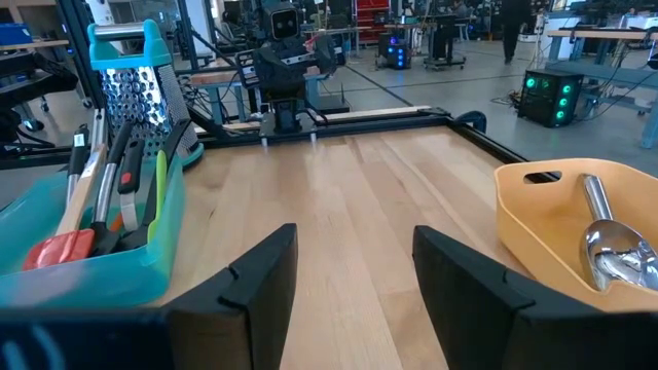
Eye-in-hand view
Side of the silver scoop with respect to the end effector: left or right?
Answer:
right
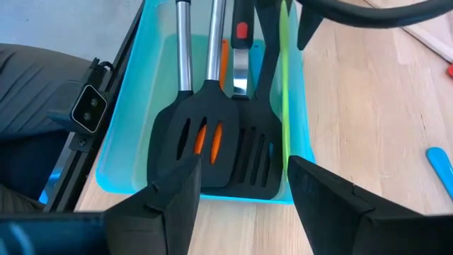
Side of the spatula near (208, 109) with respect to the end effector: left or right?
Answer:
left
